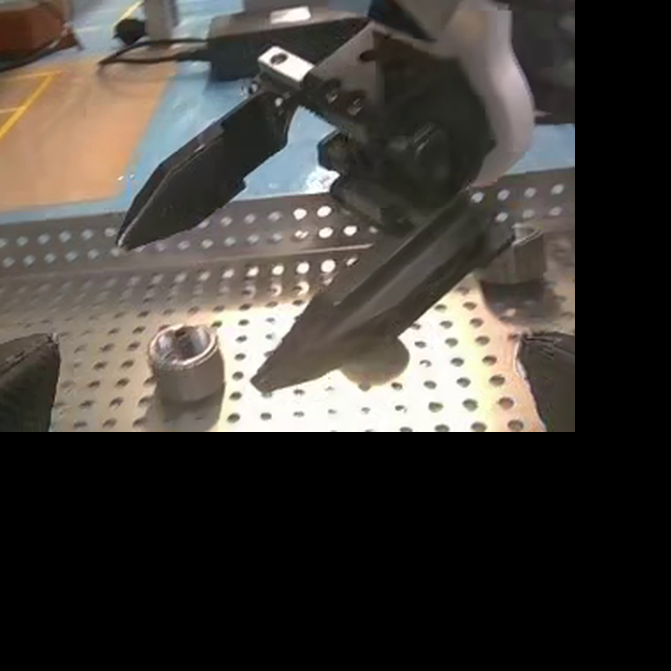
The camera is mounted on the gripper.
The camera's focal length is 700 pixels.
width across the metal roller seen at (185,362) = 3 cm.
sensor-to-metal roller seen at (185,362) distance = 32 cm.
